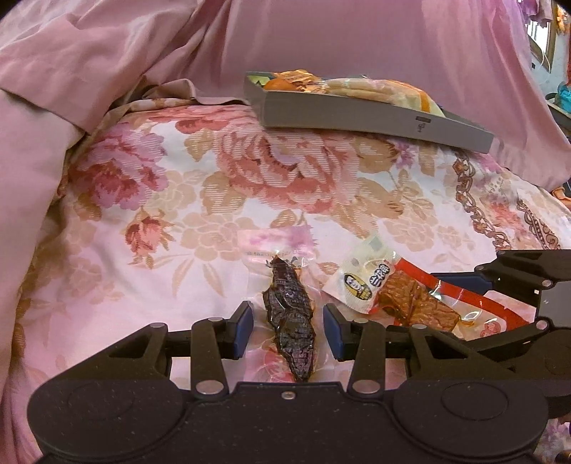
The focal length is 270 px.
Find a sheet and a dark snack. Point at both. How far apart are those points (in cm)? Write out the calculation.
Sheet: at (137, 245), depth ≈ 19.1 cm
Dark snack: at (286, 300), depth ≈ 14.3 cm
Gap in the image plane ≈ 12.4 cm
Depth gap = 19.1 − 14.3 = 4.8 cm
Distance = √(gap in the image plane² + depth gap²) = √(12.4² + 4.8²) = 13.3 cm
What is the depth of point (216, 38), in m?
0.335
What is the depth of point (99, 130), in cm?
20.9
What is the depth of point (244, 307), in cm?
13.0
